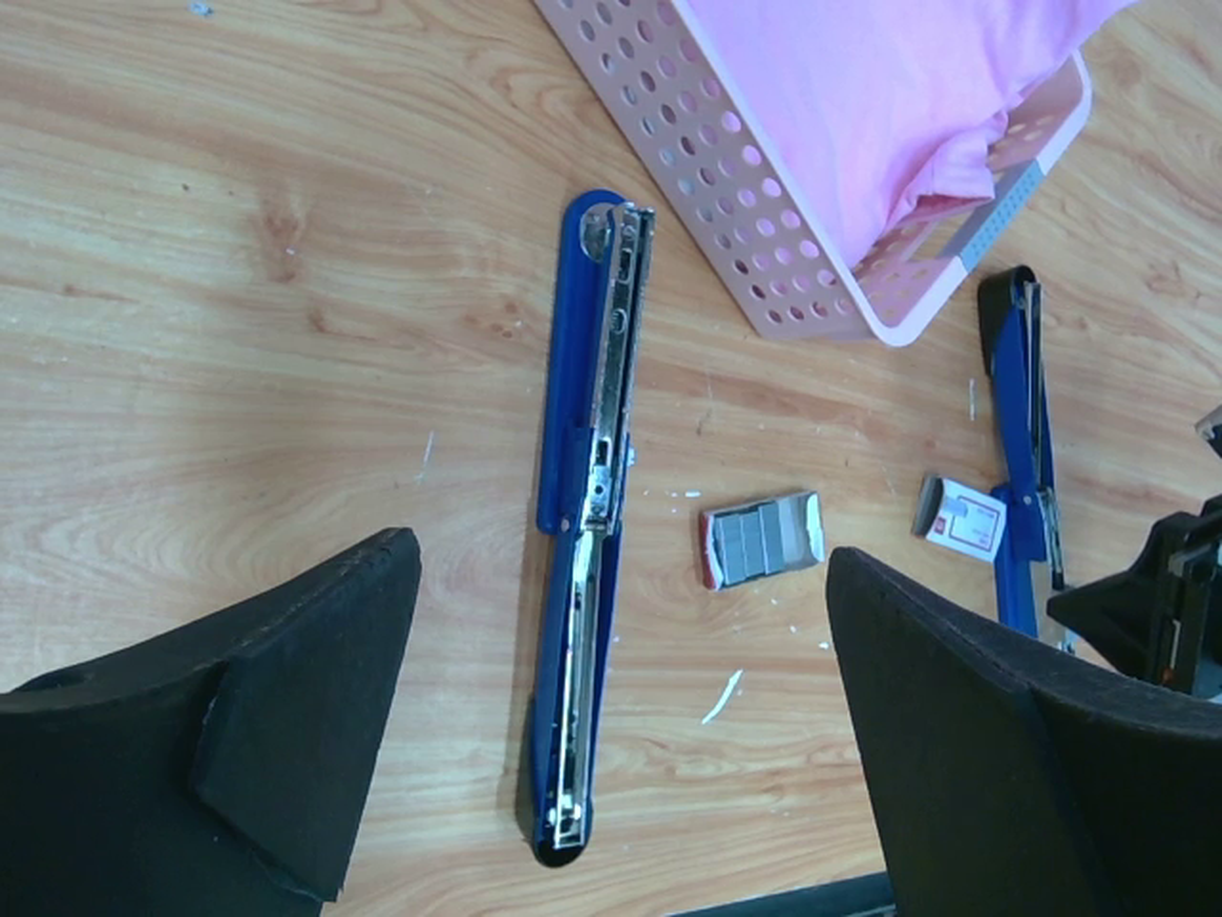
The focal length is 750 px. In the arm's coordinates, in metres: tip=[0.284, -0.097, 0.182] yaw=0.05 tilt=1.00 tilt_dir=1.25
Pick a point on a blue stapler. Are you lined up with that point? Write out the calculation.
Blue stapler: pixel (604, 234)
Spot straight below the gripper: (412, 515)
Gap right in the image ≈ 0.072 m
Gap up in the image ≈ 0.122 m
Image right, in the arm's axes = (cos(yaw), sin(yaw)) = (cos(0.05), sin(0.05)) = (0.999, 0.050)
Image up, in the arm's axes = (-sin(yaw), cos(yaw)) = (-0.050, 0.999)
Move = gap right × image right + gap up × image up = 0.072 × (0.999, 0.050) + 0.122 × (-0.050, 0.999) = (0.066, 0.125) m
Target = tip + move = (0.284, -0.097) + (0.066, 0.125) = (0.350, 0.028) m
Length of the move = √(0.066² + 0.125²) = 0.141 m
Lined up (within 0.02 m)? 0.141 ≥ 0.02, so no
